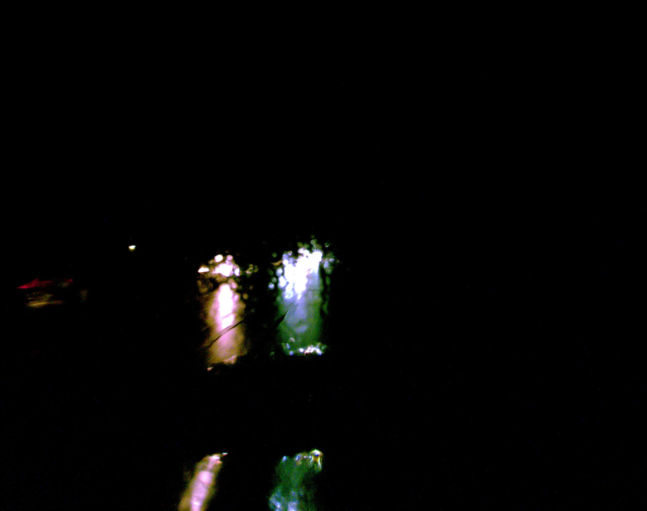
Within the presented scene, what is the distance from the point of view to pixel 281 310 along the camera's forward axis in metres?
7.08

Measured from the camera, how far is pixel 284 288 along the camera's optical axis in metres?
12.0

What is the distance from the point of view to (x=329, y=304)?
26.2 ft

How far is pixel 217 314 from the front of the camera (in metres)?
6.63

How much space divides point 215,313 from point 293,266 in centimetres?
2169

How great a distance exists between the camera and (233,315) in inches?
258

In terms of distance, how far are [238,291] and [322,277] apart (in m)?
7.93

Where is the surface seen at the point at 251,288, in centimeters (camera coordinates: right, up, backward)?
(-373, -165, -1181)

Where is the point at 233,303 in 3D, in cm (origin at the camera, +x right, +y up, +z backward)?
(-317, -164, -811)

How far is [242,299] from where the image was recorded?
901 centimetres

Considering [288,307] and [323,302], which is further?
[323,302]

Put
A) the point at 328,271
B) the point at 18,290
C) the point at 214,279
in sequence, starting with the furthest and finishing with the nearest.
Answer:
the point at 328,271
the point at 214,279
the point at 18,290

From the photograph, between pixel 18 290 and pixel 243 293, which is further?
pixel 243 293

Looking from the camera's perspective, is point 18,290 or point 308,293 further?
point 308,293

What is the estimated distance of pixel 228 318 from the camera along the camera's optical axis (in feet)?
20.8

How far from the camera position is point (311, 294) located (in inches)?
393

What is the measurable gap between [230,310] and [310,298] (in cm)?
292

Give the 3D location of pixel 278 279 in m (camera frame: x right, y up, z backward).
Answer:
(-3.50, -1.77, -17.21)

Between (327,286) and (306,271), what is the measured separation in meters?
13.0

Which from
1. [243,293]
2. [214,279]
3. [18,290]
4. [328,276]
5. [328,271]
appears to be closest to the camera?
[18,290]

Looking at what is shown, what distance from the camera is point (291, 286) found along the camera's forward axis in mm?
13100

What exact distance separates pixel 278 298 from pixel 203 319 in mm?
3380

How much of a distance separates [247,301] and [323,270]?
19.7 metres
